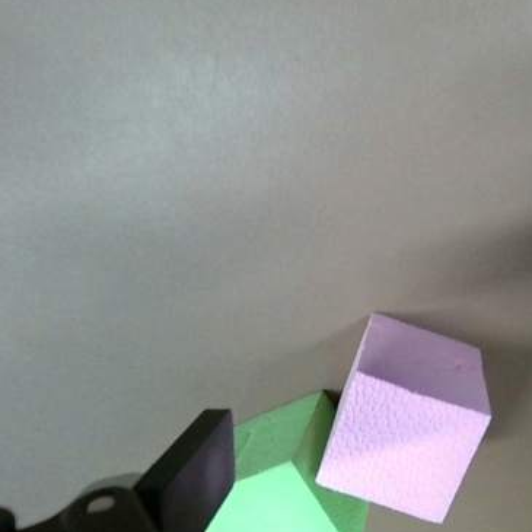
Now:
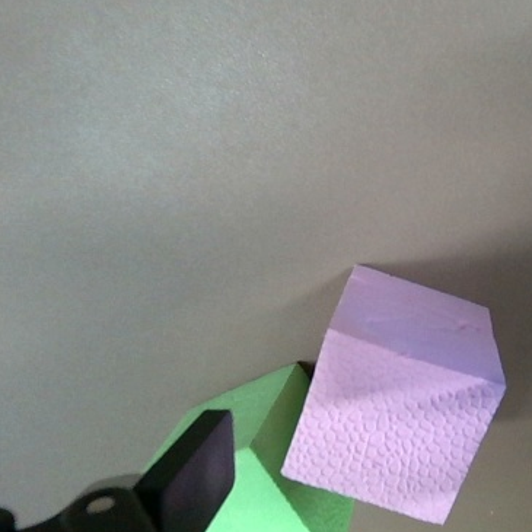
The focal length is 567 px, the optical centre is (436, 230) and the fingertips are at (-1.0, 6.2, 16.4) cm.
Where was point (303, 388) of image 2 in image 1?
[330, 413]
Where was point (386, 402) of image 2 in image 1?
[399, 427]
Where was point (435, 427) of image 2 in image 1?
[436, 447]
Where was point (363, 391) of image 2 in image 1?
[381, 419]
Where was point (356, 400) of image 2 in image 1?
[376, 425]
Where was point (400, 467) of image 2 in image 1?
[408, 477]
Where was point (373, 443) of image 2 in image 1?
[388, 459]
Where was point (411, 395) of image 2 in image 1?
[418, 422]
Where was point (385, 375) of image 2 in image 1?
[398, 406]
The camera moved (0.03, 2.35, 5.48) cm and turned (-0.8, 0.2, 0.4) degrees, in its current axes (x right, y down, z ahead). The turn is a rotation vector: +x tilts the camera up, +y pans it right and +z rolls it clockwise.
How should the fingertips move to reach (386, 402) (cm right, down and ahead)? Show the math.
Same point in image 1: (399, 427)
Lens distortion: small
With the camera's turn undone = (399, 427) rotated by (0.8, -0.2, -0.4) degrees = (399, 418)
Parallax in y = 418 - 402 = 16 px
Pixels from centre = 418 - 230 = 188 px
Depth = (focal length · move down - pixels from centre · move ahead) / parallax = (567 · 2.35 - 188 · 5.48) / 16 = (1332.45 - 1030.24) / 16 = 302.21 / 16 = 18.9 cm
Right of the camera = (x - centre x) · depth / focal length = (386 - 436) · 18.9 / 567 = -1.7 cm
Down from the camera = (y - centre y) · depth / focal length = (402 - 230) · 18.9 / 567 = 5.7 cm
Offset = (right, down, depth) - fingertips = (-1.7, 5.7, 18.9) - (-1.0, 6.2, 16.4) = (-0.7, -0.5, 2.5) cm
Between the fingers? no
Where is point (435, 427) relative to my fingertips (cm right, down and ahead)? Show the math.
Same point in image 1: (436, 447)
Lens distortion: small
With the camera's turn undone = (436, 447) rotated by (0.8, -0.2, -0.4) degrees = (436, 438)
Parallax in y = 438 - 427 = 11 px
Pixels from centre = 438 - 230 = 208 px
Depth = (focal length · move down - pixels from centre · move ahead) / parallax = (567 · 2.35 - 208 · 5.48) / 11 = (1332.45 - 1139.84) / 11 = 192.61 / 11 = 17.5 cm
Right of the camera = (x - centre x) · depth / focal length = (435 - 436) · 17.5 / 567 = 0.0 cm
Down from the camera = (y - centre y) · depth / focal length = (427 - 230) · 17.5 / 567 = 6.1 cm
Offset = (right, down, depth) - fingertips = (0.0, 6.1, 17.5) - (-1.0, 6.2, 16.4) = (1.0, -0.1, 1.1) cm
Between the fingers? maybe
